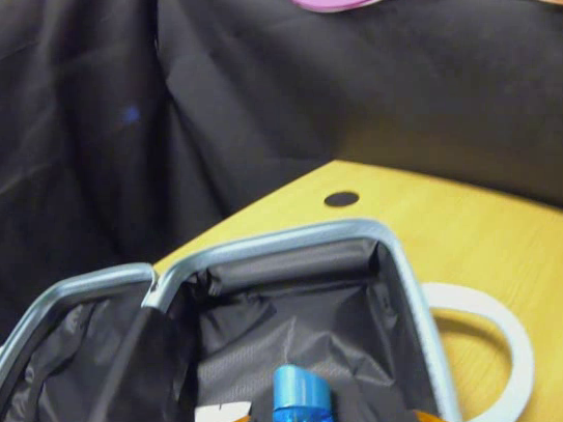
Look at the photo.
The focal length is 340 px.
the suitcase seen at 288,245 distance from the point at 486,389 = 22 cm.
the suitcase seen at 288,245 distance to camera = 30 cm.
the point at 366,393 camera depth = 20 cm.
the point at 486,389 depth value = 17 cm.
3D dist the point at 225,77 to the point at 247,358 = 60 cm.
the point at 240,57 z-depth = 58 cm.
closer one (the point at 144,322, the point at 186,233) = The point at 144,322.
